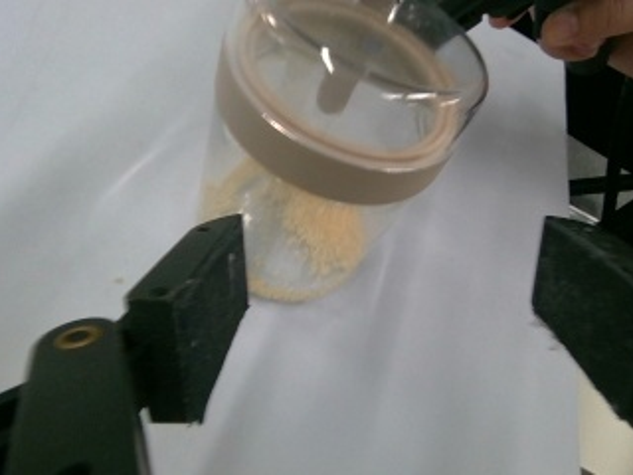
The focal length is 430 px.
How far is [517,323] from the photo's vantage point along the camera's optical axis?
0.22 metres

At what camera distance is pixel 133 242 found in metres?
0.19

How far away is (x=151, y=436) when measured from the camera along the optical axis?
0.15 metres

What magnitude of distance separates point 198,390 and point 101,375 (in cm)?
2.0

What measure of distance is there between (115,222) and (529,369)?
8.22 inches

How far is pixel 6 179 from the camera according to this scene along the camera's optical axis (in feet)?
0.60

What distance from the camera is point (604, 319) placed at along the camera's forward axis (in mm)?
76

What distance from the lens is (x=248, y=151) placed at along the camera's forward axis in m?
0.12

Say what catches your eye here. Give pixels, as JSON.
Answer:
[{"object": "jar", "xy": [345, 109]}]

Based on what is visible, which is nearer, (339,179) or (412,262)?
(339,179)

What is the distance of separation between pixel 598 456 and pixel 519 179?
171 mm

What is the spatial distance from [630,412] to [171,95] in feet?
0.77

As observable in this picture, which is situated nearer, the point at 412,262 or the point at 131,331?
the point at 131,331

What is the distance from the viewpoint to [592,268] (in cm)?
7.9

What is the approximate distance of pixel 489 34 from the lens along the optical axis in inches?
14.71

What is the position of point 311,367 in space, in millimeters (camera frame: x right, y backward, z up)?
(-2, -181, -54)

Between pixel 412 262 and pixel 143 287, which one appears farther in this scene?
pixel 412 262

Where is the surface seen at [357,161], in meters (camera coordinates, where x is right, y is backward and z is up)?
(0.011, -0.114, 0.020)
